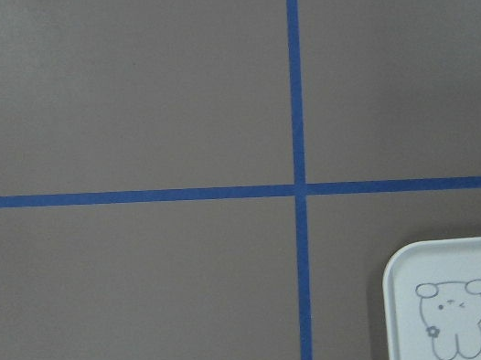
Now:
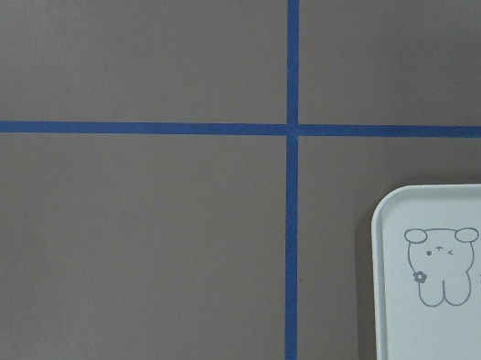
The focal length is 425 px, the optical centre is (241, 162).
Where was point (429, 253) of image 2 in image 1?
[441, 307]
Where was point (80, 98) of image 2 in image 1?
[86, 167]
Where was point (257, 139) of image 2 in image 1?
[265, 200]
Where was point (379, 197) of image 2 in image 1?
[389, 254]
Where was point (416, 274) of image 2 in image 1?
[429, 329]
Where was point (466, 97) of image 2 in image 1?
[469, 149]
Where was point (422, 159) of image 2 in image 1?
[429, 213]
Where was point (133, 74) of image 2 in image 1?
[138, 141]
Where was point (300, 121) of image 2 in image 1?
[307, 181]
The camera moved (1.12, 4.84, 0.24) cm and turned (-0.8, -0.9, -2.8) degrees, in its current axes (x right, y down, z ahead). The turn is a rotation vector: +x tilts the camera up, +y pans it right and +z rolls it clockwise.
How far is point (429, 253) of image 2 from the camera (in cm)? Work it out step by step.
In image 1: (441, 307)
Lens distortion: small
Corrected for the turn = (441, 307) rotated by (0.8, 0.9, 2.8) degrees = (441, 311)
Parallax in y = 311 - 253 = 58 px
Pixels from centre = 311 - 162 = 149 px
Depth = (focal length * move down - pixels from centre * move ahead) / parallax = (425 * 4.84 - 149 * 0.24) / 58 = (2057 - 35.76) / 58 = 2021.24 / 58 = 34.8 cm
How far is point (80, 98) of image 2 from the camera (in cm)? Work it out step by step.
In image 1: (86, 167)
Lens distortion: small
Corrected for the turn = (86, 167) rotated by (0.8, 0.9, 2.8) degrees = (94, 154)
Parallax in y = 154 - 98 = 56 px
Pixels from centre = 154 - 162 = -8 px
Depth = (focal length * move down - pixels from centre * move ahead) / parallax = (425 * 4.84 - (-8) * 0.24) / 56 = (2057 - (-1.92)) / 56 = 2058.92 / 56 = 36.8 cm
